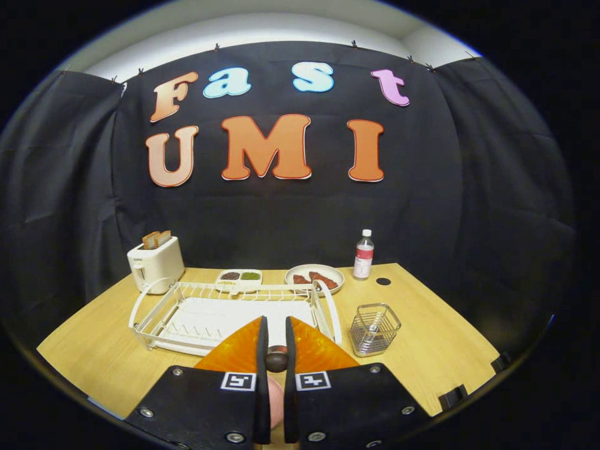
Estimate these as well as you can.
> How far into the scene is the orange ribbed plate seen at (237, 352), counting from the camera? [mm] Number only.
85
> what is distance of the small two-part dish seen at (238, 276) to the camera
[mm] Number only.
650
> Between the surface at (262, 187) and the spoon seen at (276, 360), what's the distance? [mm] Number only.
733
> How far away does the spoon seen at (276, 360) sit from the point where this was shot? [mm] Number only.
85
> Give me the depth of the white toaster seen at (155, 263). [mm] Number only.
477
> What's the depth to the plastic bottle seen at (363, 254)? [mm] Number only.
639
